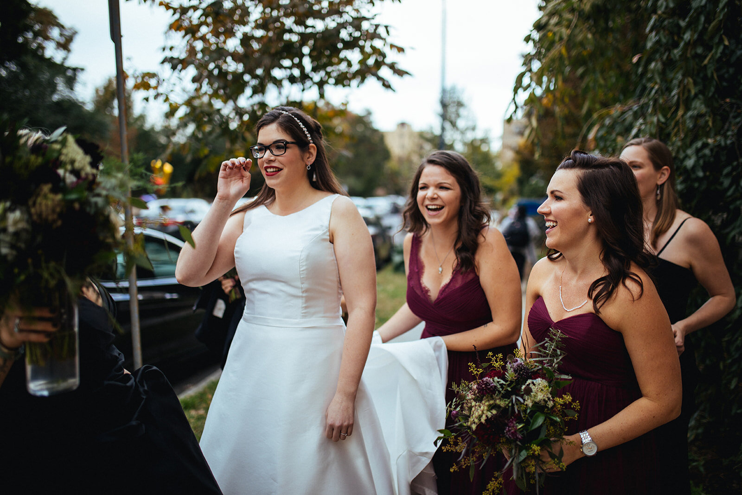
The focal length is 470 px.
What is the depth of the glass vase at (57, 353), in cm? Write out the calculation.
Opposite edges: (62, 292), (64, 391)
Physical size ~ 26.6 cm
Size in the image = sqrt((64 - 62)**2 + (391 - 292)**2) = 99 px
Distance from the camera = focal length * physical size / size in the image = 470 * 26.6 / 99 = 126.3 cm
